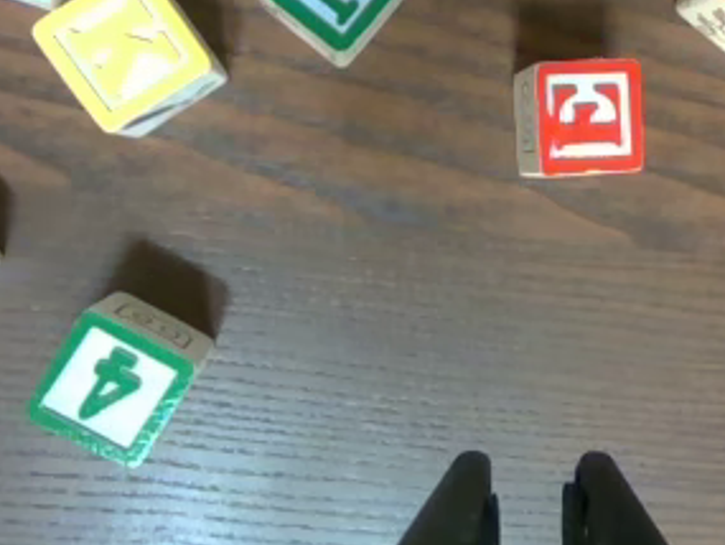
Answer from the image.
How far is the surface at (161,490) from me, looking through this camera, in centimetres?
Roughly 25.1 centimetres.

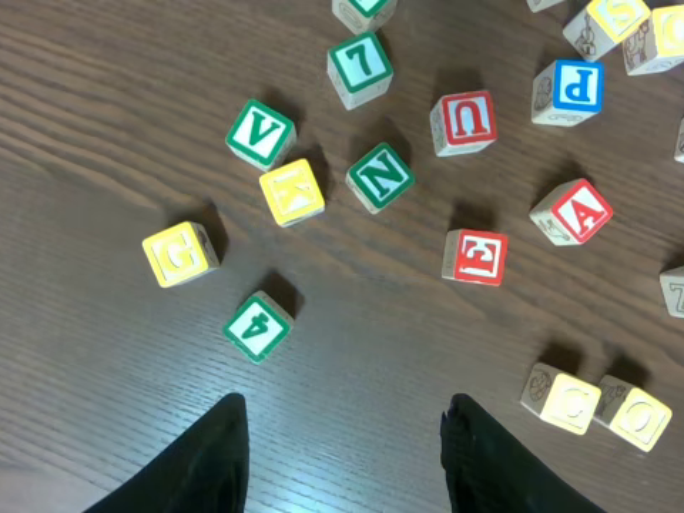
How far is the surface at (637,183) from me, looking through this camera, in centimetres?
Roughly 30.6 centimetres.

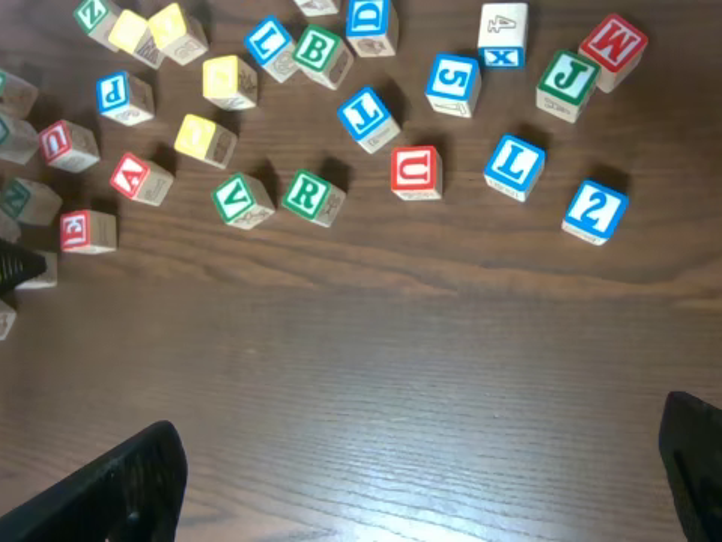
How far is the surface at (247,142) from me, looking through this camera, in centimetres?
Roughly 40.8 centimetres.

